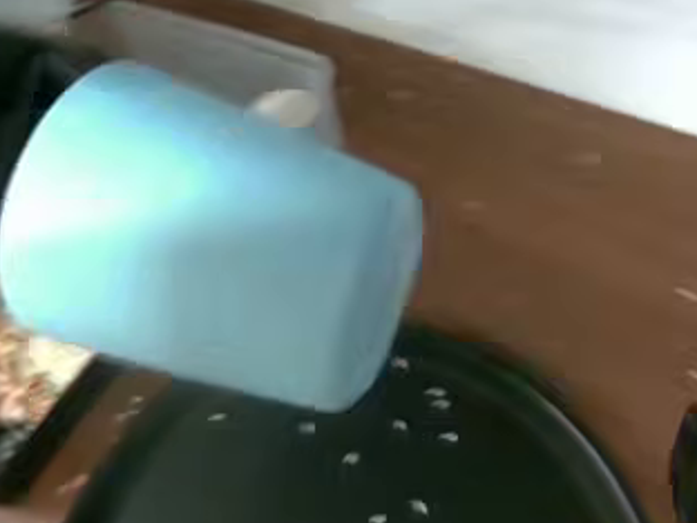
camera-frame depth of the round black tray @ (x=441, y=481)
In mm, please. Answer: I'd estimate 435 millimetres.
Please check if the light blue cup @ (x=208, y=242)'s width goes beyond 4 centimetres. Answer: Yes.
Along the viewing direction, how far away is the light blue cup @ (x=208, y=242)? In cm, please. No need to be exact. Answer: Roughly 15 centimetres.
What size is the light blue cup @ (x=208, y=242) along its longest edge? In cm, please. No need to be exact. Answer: Roughly 9 centimetres.
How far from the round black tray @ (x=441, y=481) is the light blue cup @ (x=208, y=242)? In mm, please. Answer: Looks like 344 millimetres.
